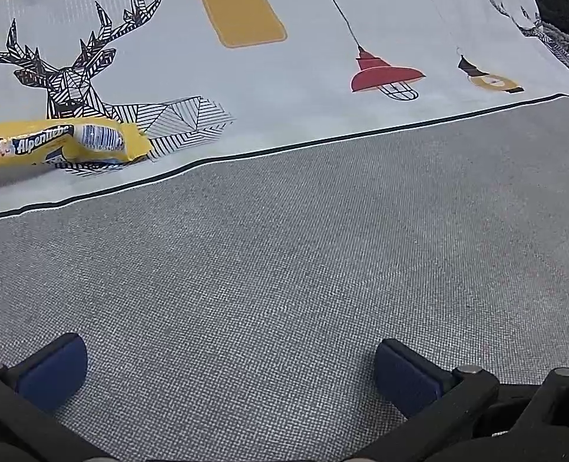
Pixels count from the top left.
Which of these two is further from the camera: the point at 469,226, the point at 424,173?
The point at 424,173
Give me the depth of the point at 338,185.
23.5 cm
How far is the point at 508,372 from me, looking through this camera?
14.0 cm
Which is further into the scene, the point at 130,152 or the point at 271,314?
The point at 130,152
the depth at the point at 129,428?
11.7 cm
Please determine how far apart the point at 130,152 and the point at 338,185 are.
12.0 cm
How much is the distance from the point at 424,173 to the point at 469,226?
5.2 cm
